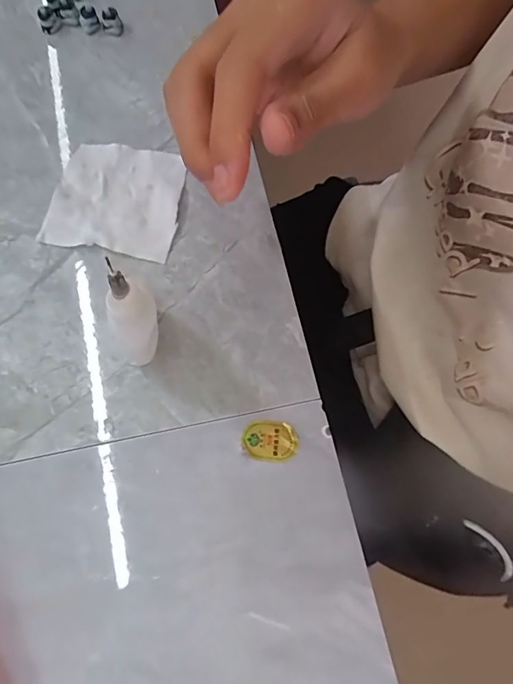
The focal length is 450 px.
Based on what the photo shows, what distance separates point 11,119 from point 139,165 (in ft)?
0.268

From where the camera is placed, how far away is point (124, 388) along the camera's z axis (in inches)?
8.76

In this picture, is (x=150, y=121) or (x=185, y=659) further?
(x=150, y=121)

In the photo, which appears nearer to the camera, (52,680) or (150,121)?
(52,680)

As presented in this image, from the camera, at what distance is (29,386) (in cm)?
21.5

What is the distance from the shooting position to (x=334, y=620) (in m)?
0.216

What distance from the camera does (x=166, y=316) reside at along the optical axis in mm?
233

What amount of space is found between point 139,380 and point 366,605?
14.6cm

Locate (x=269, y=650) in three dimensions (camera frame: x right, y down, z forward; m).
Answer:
(0.004, 0.134, 0.208)

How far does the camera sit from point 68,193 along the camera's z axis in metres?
0.236

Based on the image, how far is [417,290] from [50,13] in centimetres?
29.7

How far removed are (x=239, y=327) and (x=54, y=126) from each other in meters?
0.159

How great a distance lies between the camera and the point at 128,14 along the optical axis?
10.77 inches

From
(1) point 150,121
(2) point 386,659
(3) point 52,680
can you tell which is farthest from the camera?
(1) point 150,121

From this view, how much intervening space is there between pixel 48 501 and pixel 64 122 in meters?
0.207

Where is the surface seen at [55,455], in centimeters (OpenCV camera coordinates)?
(-9.8, 5.5, 21.1)

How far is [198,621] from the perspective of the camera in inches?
8.11

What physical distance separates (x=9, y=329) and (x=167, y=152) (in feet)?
0.435

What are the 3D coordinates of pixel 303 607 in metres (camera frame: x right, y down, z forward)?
(0.019, 0.119, 0.215)

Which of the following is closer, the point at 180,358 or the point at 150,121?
the point at 180,358

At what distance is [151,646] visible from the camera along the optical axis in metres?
0.201

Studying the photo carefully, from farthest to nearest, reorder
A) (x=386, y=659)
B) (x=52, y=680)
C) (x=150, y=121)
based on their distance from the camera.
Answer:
1. (x=150, y=121)
2. (x=386, y=659)
3. (x=52, y=680)

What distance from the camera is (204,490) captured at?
21.9 centimetres
